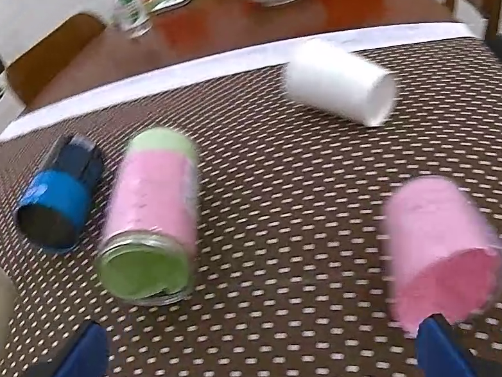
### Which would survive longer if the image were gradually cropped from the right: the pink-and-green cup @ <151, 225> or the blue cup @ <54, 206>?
the blue cup

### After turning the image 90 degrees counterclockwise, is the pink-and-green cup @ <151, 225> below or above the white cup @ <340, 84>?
below

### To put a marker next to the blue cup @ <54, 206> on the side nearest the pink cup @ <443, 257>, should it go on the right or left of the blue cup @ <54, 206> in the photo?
right

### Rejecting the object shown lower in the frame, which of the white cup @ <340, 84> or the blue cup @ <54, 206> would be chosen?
the white cup

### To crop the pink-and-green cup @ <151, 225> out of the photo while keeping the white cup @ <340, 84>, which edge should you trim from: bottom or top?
bottom

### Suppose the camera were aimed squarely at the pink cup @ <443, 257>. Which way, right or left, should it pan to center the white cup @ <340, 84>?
left

